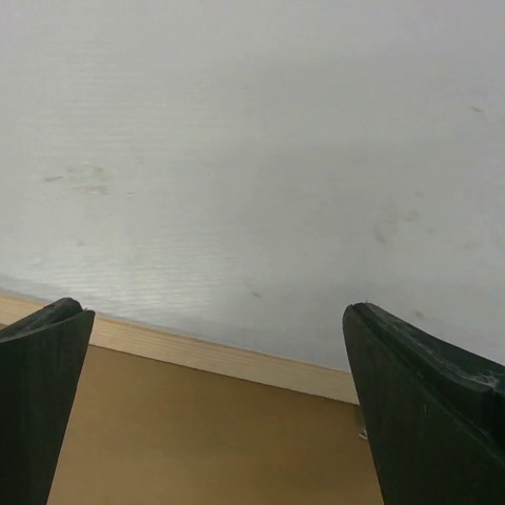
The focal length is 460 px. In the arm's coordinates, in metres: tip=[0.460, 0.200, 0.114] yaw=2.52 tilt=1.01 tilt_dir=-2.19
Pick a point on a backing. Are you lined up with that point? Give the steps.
Backing: at (203, 442)
Going straight down, the gripper lands at: (220, 311)
Error right in the image ≈ -0.009 m
Error up in the image ≈ -0.069 m
Image right, in the arm's axes = (cos(yaw), sin(yaw)) = (cos(2.52), sin(2.52)) = (-0.813, 0.582)
Image up, in the arm's axes = (-sin(yaw), cos(yaw)) = (-0.582, -0.813)
Move = error right * image right + error up * image up = -0.009 * (-0.813, 0.582) + (-0.069) * (-0.582, -0.813) = (0.047, 0.051) m
Target = tip + move = (0.460, 0.200) + (0.047, 0.051) = (0.507, 0.251) m
Length of the move = sqrt(0.047^2 + 0.051^2) = 0.069 m
Lined up (within 0.02 m)? 0.069 >= 0.02, so no
